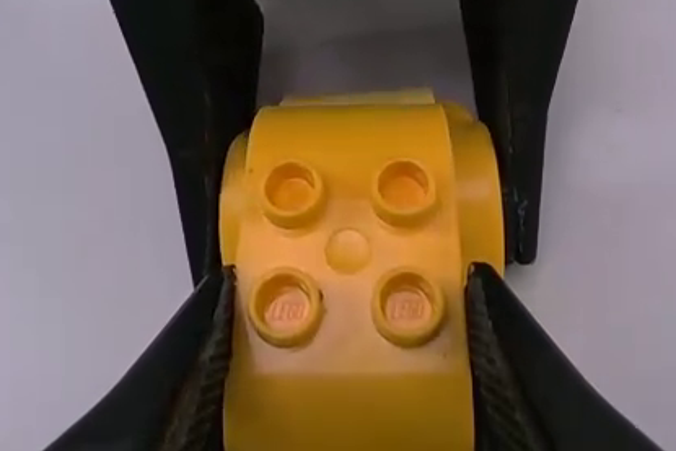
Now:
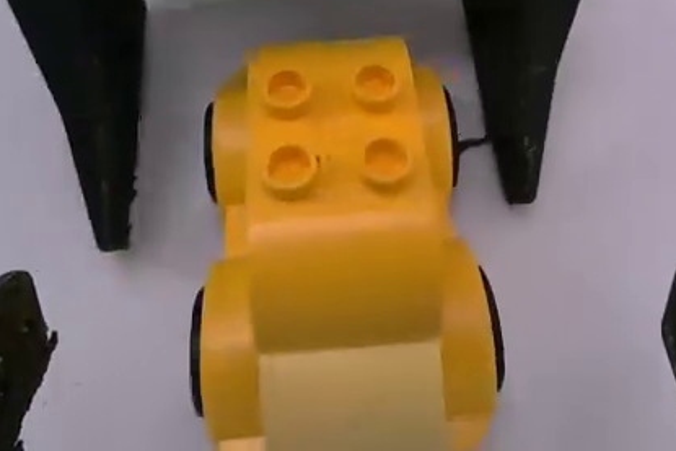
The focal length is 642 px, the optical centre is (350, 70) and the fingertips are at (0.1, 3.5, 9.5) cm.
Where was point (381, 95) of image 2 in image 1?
[410, 206]
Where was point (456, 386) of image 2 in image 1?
out of view
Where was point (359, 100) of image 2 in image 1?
[382, 209]
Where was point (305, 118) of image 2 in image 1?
[313, 227]
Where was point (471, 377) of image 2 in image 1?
out of view
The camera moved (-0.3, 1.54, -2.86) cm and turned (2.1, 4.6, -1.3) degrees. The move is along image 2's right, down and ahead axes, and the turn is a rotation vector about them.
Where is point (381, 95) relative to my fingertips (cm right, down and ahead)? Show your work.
Match in image 1: (410, 206)
Lens distortion: small
Without the rotation = (410, 206) rotated by (-2.1, -4.6, 1.3) degrees = (355, 231)
Parallax in y = 231 - 95 = 136 px
Pixels from centre = 231 - 70 = 161 px
Depth = (focal length * move down - pixels from centre * move ahead) / parallax = (642 * 1.54 - 161 * (-2.86)) / 136 = (988.68 - (-460.46)) / 136 = 1449.14 / 136 = 10.7 cm
Right of the camera = (x - centre x) * depth / focal length = (381 - 350) * 10.7 / 642 = 0.5 cm
Down from the camera = (y - centre y) * depth / focal length = (95 - 70) * 10.7 / 642 = 0.4 cm
From the fingertips = (right, down, depth) - fingertips = (0.5, 0.4, 10.7) - (0.1, 3.5, 9.5) = (0.4, -3.1, 1.2) cm
Between the fingers? no
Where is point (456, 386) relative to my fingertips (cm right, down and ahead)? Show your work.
Match in image 1: out of view, so can't triangulate
Estimated depth ~ 10.6 cm
Right of the camera = (x - centre x) * depth / focal length = (456 - 350) * 10.6 / 642 = 1.8 cm
Down from the camera = (y - centre y) * depth / focal length = (386 - 70) * 10.6 / 642 = 5.2 cm
From the fingertips = (right, down, depth) - fingertips = (1.8, 5.2, 10.6) - (0.1, 3.5, 9.5) = (1.7, 1.7, 1.1) cm
Between the fingers? no
